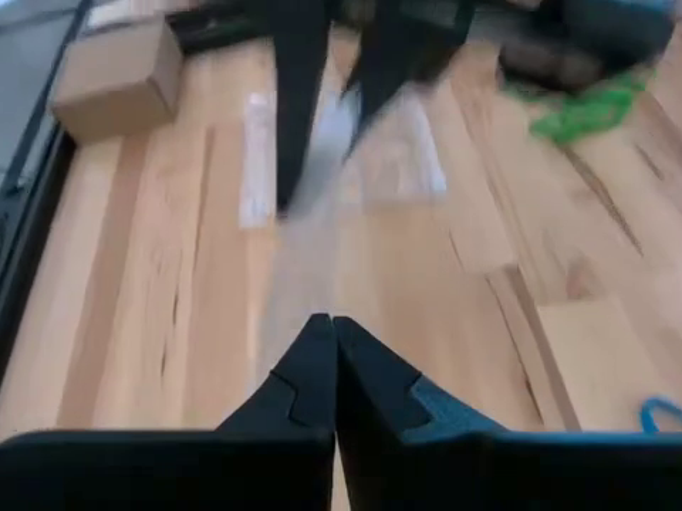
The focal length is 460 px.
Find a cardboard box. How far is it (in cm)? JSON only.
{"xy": [117, 84], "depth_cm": 41.1}
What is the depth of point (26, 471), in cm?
3.5
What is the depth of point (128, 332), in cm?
32.4
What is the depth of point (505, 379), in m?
0.251
